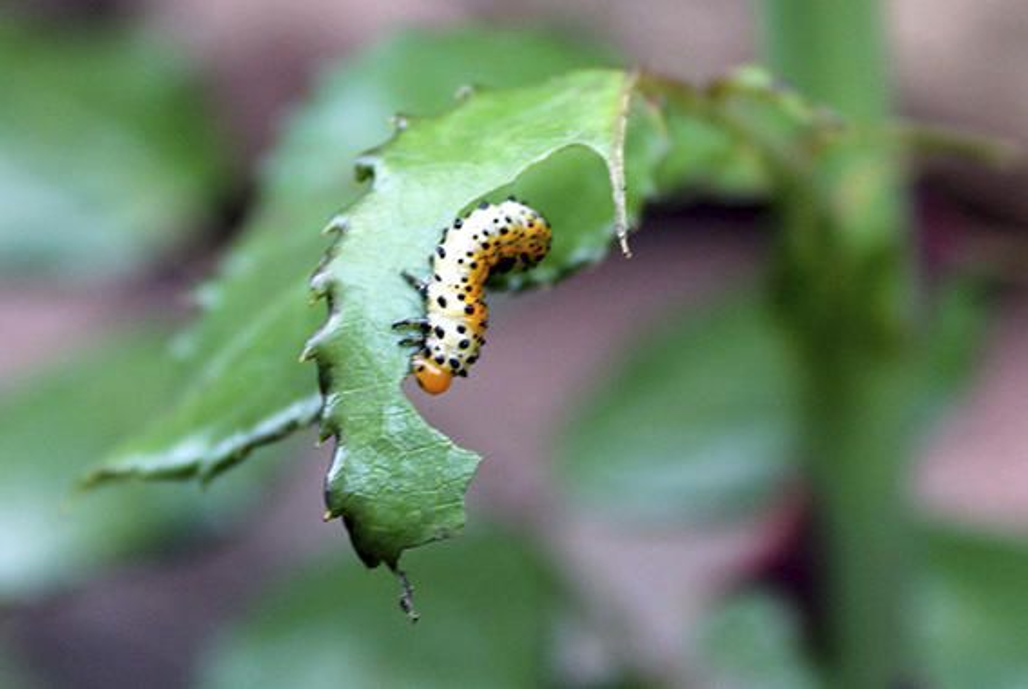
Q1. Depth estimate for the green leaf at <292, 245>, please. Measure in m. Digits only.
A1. 0.178

